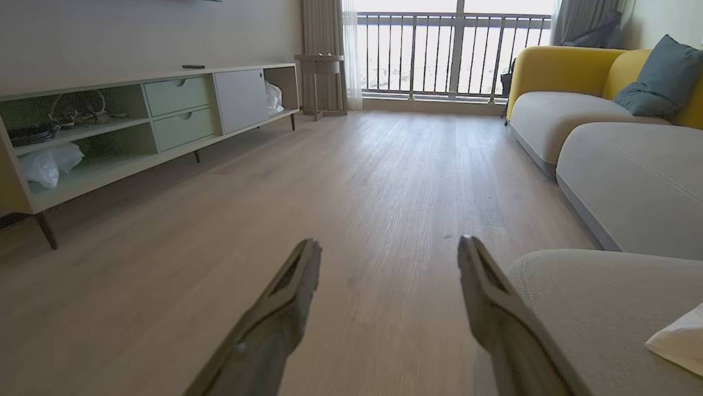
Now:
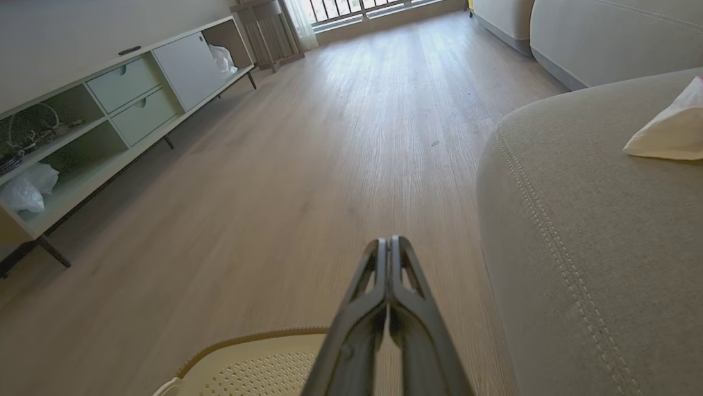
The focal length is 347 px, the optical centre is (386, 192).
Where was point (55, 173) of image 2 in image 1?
[80, 155]
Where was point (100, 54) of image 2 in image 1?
[166, 61]
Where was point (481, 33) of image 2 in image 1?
[512, 143]
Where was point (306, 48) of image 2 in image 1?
[350, 107]
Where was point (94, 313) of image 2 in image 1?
[60, 308]
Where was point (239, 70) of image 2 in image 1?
[285, 111]
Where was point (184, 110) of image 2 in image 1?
[222, 132]
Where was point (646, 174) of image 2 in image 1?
[665, 380]
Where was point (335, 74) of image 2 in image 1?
[370, 140]
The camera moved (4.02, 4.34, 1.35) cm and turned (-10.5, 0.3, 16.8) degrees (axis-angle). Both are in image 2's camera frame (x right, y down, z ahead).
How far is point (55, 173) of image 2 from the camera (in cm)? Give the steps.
Same point in image 1: (80, 155)
Lens distortion: too large to triangulate
Estimated depth ~ 121.9 cm
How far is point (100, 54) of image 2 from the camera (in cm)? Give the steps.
Same point in image 1: (166, 61)
Lens distortion: too large to triangulate
Estimated depth ~ 169.1 cm
